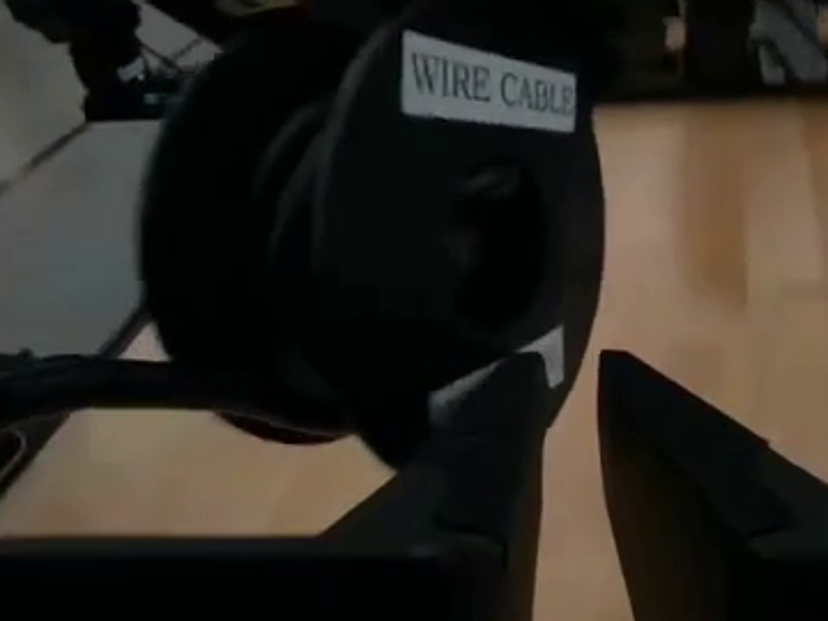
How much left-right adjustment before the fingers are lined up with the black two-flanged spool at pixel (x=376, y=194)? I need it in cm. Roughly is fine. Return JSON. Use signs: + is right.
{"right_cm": -3}
